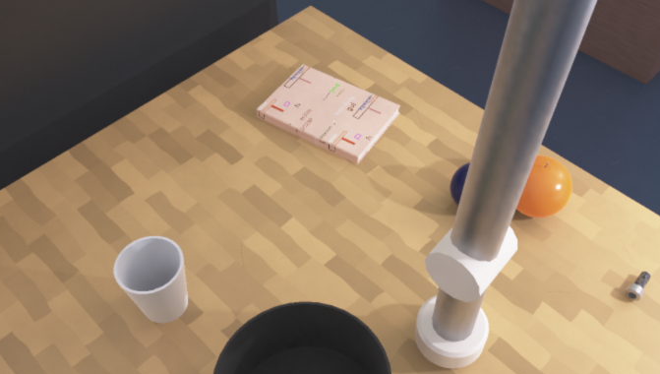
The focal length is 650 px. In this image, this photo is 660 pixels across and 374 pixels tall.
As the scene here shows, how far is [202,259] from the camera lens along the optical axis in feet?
2.672

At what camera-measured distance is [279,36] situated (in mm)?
1091

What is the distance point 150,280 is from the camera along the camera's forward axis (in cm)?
77.3

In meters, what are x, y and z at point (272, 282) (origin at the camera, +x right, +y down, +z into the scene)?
(-0.069, 0.116, 0.790)

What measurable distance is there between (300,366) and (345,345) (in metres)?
0.057

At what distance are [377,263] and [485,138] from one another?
0.364 m

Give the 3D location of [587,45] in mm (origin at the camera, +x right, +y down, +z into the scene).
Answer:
(815, -446, 2053)

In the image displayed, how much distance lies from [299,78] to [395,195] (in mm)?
258

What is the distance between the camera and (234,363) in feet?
2.187

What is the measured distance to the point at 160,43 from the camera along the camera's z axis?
3.597ft

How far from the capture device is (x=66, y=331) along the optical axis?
0.756 m

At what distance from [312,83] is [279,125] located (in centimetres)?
9.2

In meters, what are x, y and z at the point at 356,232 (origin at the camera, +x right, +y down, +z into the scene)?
(0.034, 0.059, 0.835)

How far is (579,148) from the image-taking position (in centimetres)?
182.2

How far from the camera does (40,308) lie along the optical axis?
0.775 metres

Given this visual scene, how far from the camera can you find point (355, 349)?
69.8cm

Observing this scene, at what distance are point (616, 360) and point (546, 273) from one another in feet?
0.417
